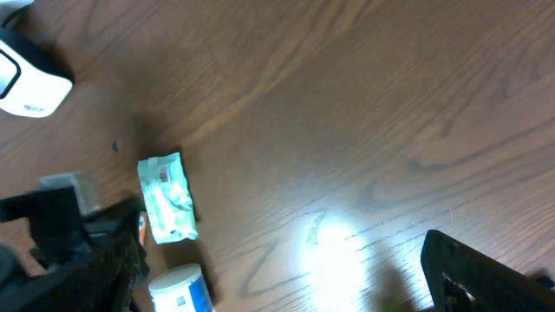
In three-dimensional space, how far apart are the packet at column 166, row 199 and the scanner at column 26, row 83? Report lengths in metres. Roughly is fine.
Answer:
0.26 m
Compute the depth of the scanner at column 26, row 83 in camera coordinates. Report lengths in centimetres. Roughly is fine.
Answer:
40 cm
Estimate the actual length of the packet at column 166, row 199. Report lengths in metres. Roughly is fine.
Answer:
0.13 m
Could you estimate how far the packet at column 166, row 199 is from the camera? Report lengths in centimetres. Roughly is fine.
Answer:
41 cm
